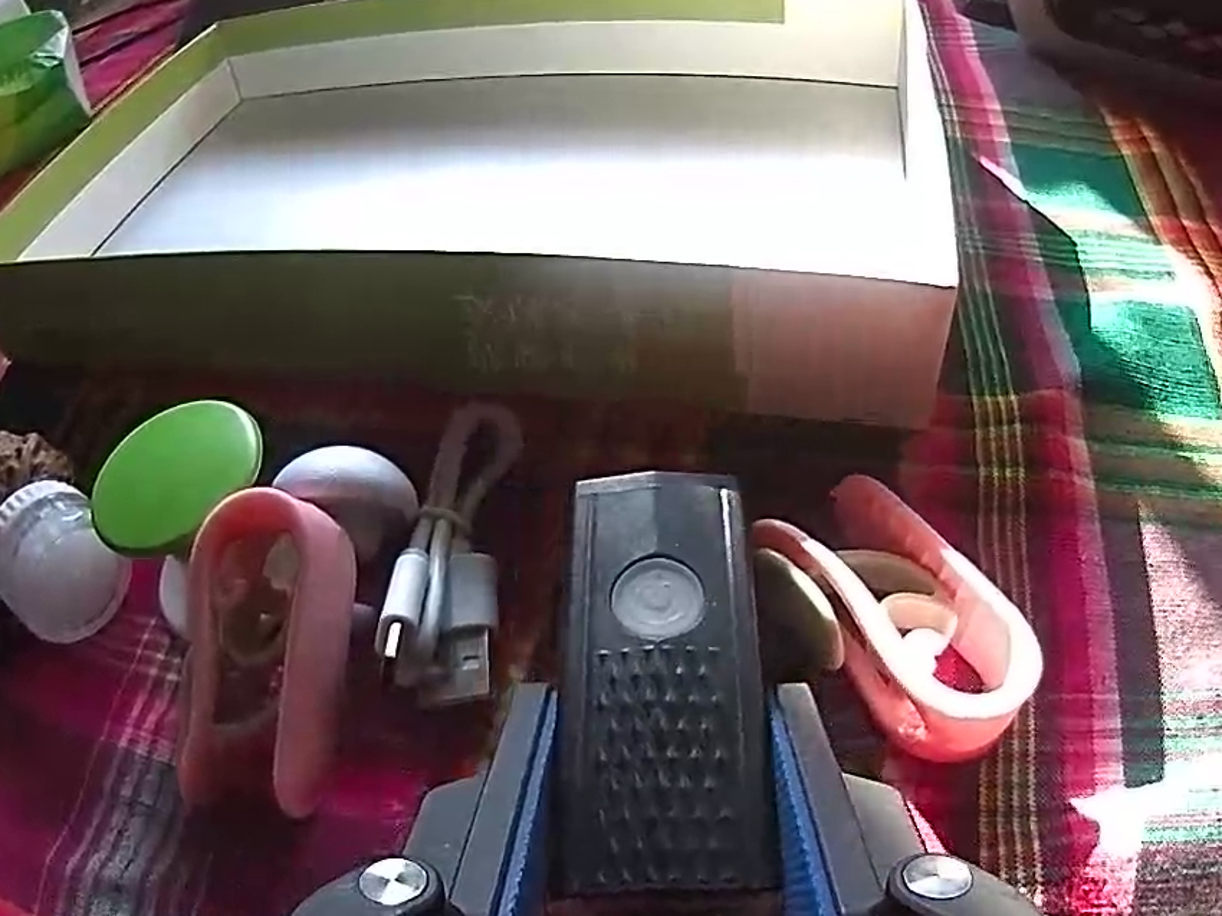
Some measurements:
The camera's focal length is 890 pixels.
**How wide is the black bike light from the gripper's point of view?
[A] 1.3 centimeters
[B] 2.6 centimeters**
[B] 2.6 centimeters

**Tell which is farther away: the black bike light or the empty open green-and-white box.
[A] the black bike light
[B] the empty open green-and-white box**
[B] the empty open green-and-white box

